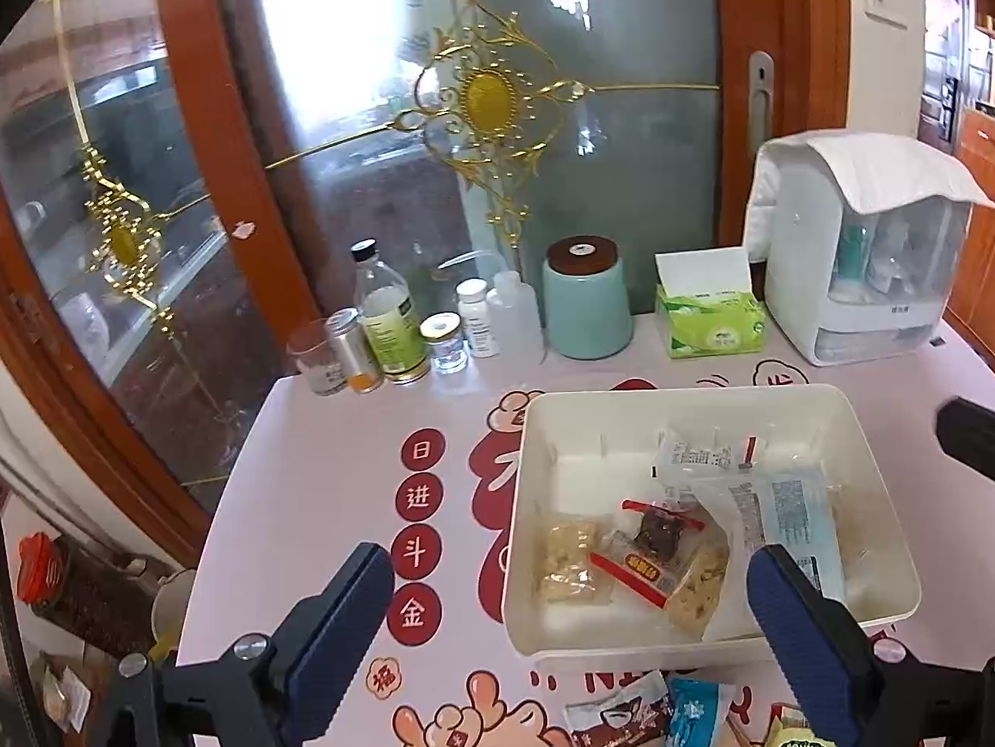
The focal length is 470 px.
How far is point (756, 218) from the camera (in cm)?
53.5
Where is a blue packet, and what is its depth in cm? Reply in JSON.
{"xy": [698, 703], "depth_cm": 28.5}
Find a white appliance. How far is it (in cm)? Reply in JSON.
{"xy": [865, 269], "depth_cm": 46.6}
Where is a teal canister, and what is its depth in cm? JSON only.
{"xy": [582, 269], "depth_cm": 52.6}
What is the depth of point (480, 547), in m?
0.434
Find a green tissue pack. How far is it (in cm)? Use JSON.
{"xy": [711, 310], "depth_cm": 55.3}
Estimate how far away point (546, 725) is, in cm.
31.4
